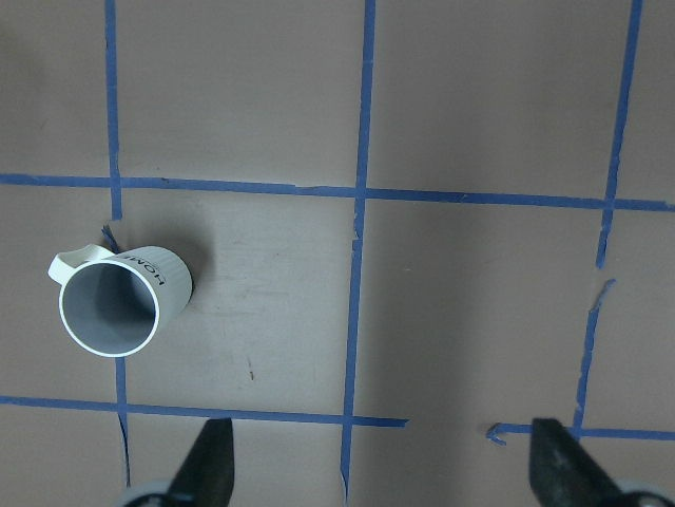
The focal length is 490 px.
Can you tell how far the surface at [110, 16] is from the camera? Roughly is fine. 456 millimeters
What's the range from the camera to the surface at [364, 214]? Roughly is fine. 488 millimeters
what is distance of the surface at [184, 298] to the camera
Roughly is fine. 478 millimeters
